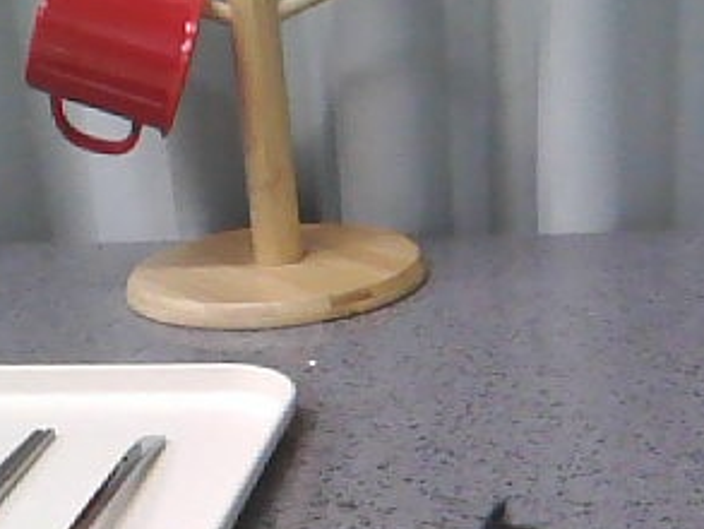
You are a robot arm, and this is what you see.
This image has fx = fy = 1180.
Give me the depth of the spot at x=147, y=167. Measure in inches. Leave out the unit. 27.7
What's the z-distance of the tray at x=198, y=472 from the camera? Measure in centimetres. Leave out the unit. 40.6
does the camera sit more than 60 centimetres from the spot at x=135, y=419 no
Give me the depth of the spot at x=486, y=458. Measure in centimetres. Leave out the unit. 40.2
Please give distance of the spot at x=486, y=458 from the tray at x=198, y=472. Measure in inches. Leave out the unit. 3.9
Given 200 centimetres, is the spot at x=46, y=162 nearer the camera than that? yes
